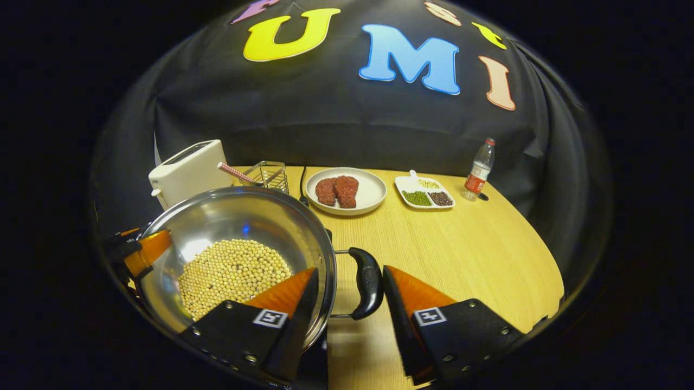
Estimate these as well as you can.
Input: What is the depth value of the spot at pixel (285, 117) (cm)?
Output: About 48.5 cm
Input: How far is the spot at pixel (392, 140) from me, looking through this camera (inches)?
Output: About 20.9 in
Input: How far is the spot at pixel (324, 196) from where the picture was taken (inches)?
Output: About 16.0 in
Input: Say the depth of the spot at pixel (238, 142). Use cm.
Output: About 52.6 cm
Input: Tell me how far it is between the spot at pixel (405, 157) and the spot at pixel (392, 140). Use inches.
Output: About 3.4 in
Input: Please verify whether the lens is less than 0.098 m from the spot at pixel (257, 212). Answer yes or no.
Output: No
